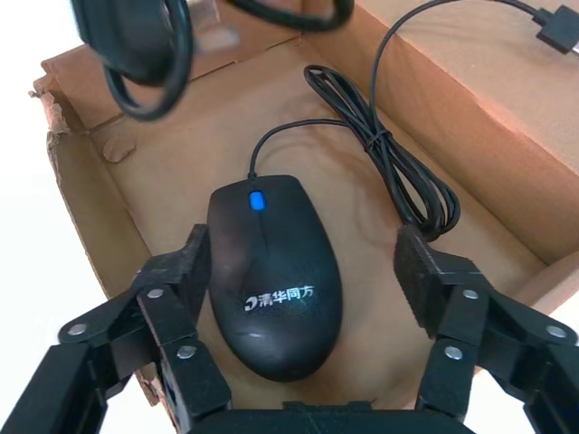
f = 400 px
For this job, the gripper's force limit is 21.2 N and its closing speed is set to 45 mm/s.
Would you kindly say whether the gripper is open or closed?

The gripper is open.

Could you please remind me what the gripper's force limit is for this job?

The gripper's force limit is 21.2 N.

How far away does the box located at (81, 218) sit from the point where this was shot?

171 mm

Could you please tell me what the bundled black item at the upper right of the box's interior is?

It is a coiled black cable.

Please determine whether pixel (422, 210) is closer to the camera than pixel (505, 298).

no

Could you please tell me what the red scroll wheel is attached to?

The scroll wheel is blue, on the mouse.

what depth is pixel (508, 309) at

105 mm

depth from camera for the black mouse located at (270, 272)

177 mm

